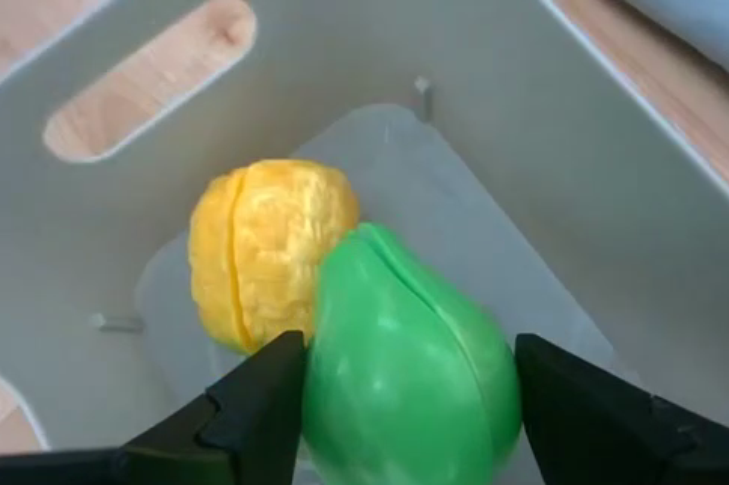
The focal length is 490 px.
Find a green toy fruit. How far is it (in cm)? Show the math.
Pixel: (410, 408)
Endpoints: (315, 324), (493, 475)
Apparent size = sqrt((493 - 315)**2 + (475 - 324)**2) = 233 px
Actual size ~ 4.5 cm
Distance from the camera = focal length * actual size / apparent size = 490 * 4.5 / 233 = 9.5 cm
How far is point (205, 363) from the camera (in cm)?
15.9
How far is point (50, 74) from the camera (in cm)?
9.7
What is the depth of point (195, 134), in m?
0.132
